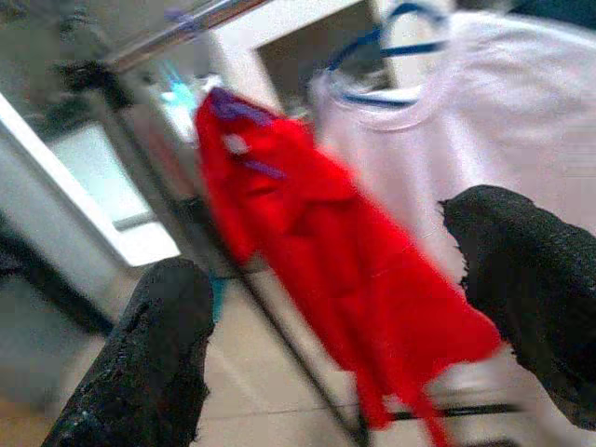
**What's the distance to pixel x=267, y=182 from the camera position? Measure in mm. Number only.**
409

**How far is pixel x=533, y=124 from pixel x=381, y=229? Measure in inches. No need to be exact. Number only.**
6

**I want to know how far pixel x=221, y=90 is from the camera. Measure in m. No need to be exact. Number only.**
0.38

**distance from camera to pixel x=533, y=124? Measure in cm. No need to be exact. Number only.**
28

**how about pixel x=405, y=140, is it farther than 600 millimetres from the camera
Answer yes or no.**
no

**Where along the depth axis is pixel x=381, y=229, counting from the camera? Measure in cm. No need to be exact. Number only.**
37

